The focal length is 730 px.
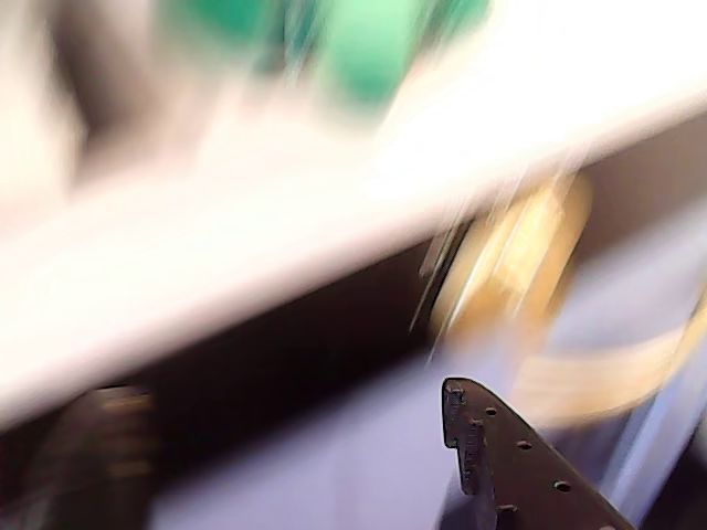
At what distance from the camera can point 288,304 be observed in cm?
22.5

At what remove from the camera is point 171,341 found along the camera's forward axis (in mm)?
211

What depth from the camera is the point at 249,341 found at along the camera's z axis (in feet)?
0.73
